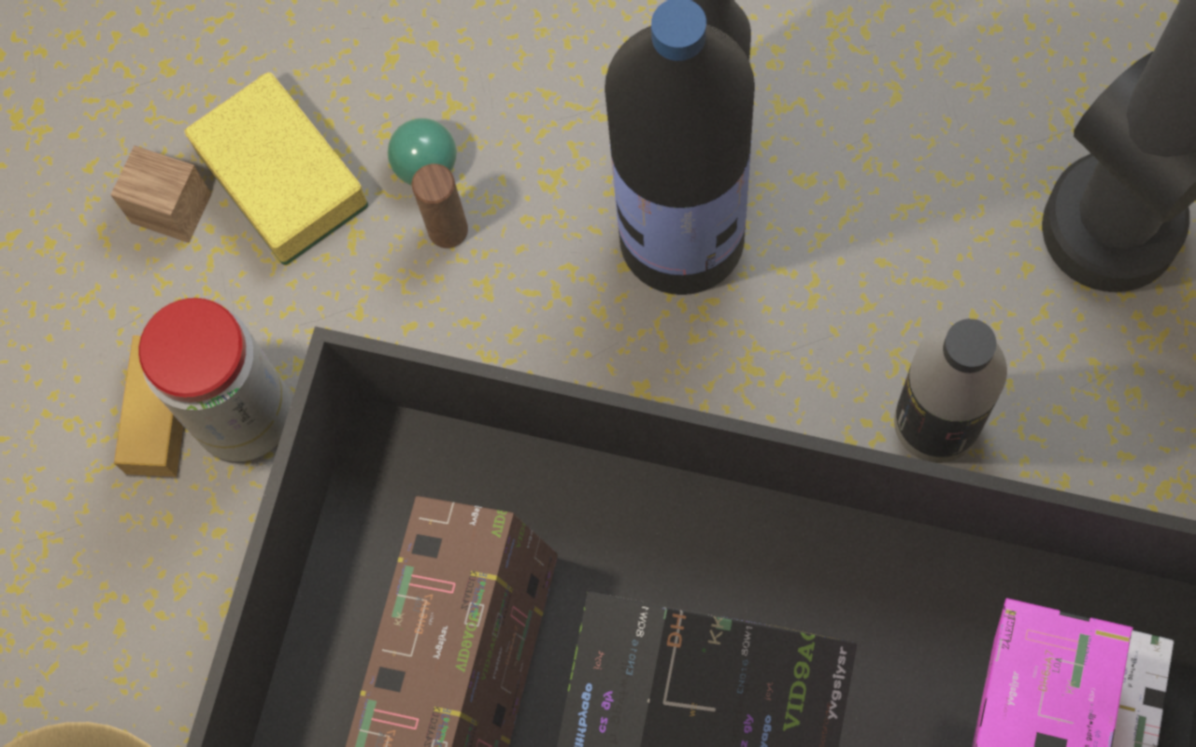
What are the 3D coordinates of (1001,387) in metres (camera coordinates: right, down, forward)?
(0.247, 0.009, 1.171)

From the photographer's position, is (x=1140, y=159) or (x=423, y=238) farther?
(x=423, y=238)

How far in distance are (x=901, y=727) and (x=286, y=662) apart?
40.2 cm

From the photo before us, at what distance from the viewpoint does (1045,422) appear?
4.217ft

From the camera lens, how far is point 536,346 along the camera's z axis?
1319 millimetres

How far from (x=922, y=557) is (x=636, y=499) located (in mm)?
192

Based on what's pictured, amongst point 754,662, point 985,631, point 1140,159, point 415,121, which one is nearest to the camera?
point 754,662

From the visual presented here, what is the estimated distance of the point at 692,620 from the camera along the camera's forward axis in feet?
3.260

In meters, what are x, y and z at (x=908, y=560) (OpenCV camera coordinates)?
(0.204, 0.123, 1.258)

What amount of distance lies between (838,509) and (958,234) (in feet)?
0.707

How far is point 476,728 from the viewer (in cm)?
116.1

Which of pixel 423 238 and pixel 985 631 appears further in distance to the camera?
pixel 423 238

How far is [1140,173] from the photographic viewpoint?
3.801 ft

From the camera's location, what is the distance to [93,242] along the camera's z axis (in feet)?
4.458

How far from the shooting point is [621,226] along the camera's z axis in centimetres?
127.3

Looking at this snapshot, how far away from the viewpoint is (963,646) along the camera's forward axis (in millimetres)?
1239

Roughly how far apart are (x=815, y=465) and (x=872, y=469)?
40 millimetres
